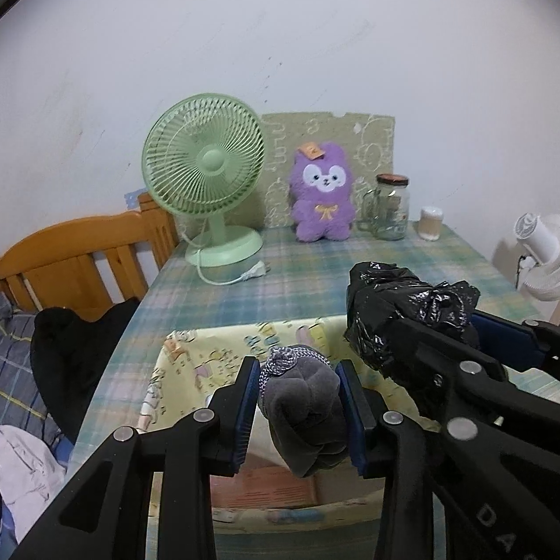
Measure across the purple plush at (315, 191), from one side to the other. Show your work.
Physical size ≈ 13.0 cm
Edges: (291, 193), (351, 190)
Apparent size = √((351 - 291)² + (193 - 190)²) = 60 px
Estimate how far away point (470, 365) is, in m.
0.068
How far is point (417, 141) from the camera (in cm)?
55.4
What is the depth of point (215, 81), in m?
0.447
